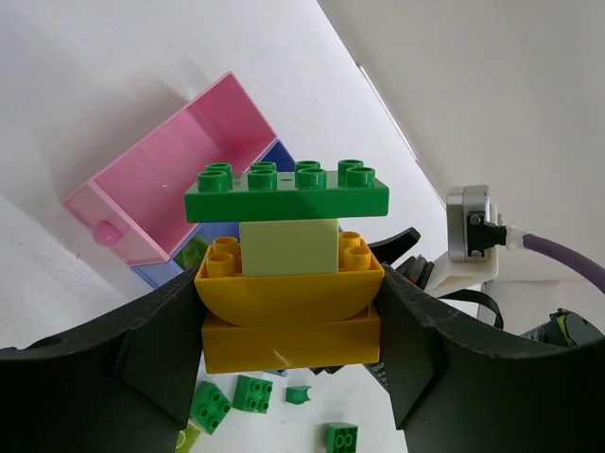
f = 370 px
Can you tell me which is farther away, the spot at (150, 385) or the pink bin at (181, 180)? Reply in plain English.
It's the pink bin at (181, 180).
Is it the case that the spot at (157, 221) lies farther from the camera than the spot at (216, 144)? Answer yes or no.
no
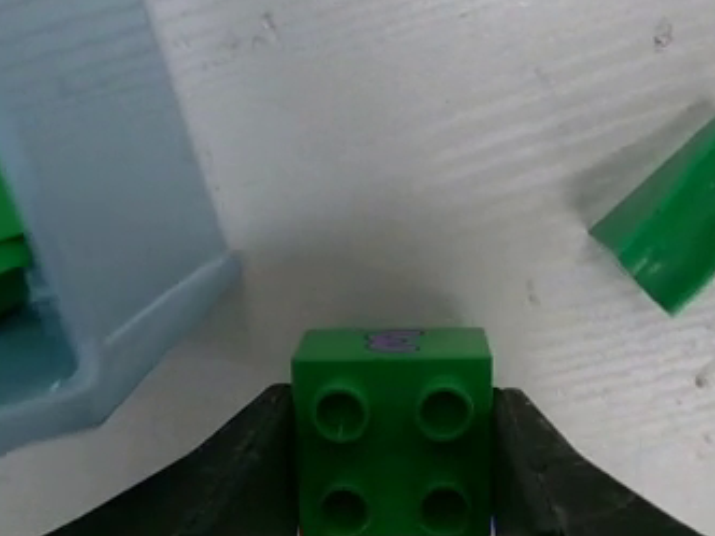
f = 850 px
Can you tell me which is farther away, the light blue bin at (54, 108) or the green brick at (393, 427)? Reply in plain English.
It's the green brick.
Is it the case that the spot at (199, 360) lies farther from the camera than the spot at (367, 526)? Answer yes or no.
yes
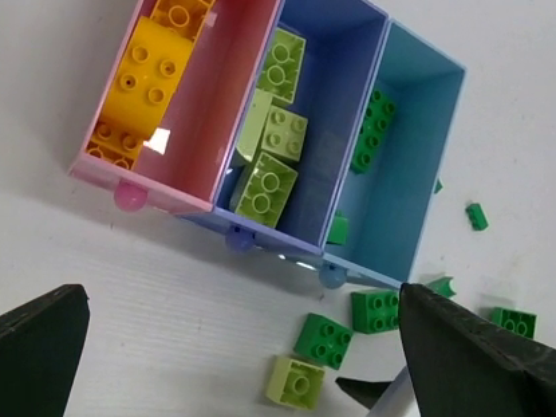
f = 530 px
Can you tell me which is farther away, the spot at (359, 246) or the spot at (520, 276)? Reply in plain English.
It's the spot at (520, 276).
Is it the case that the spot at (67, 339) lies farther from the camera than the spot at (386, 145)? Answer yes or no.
no
